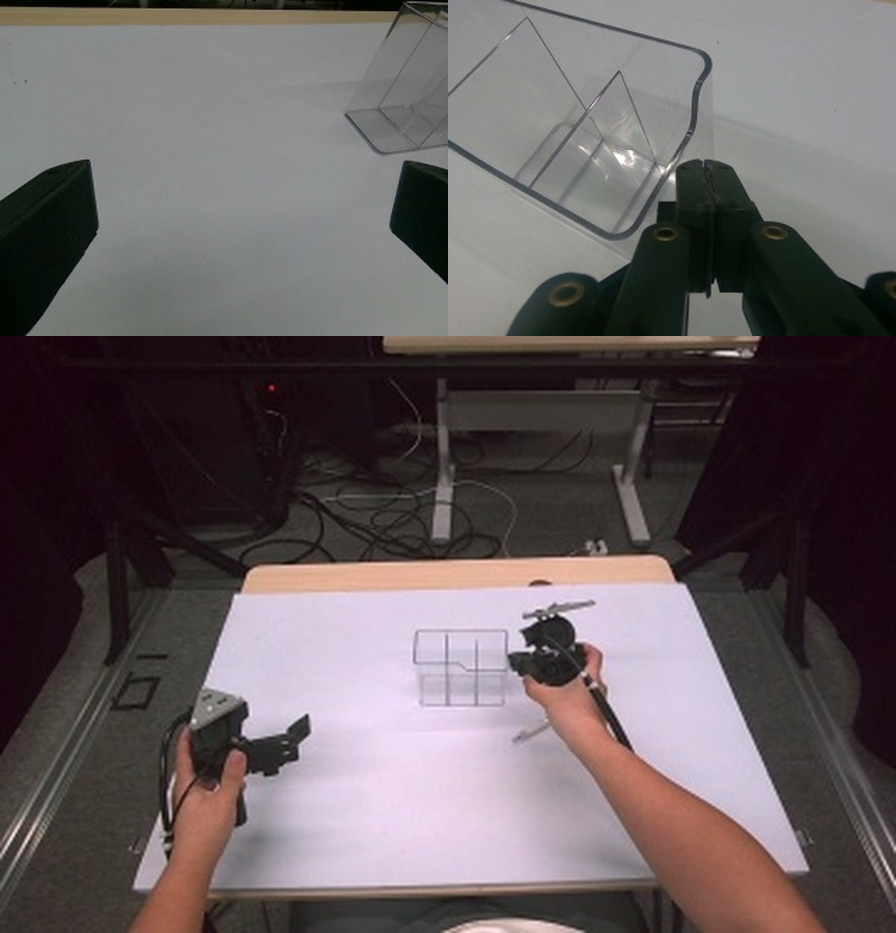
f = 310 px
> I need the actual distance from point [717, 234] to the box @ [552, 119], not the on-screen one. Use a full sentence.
From point [717, 234] to the box @ [552, 119] it is 186 mm.
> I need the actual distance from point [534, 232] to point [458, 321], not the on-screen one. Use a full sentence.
From point [534, 232] to point [458, 321] it is 59 mm.
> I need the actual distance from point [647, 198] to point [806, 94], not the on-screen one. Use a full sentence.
From point [647, 198] to point [806, 94] it is 127 mm.
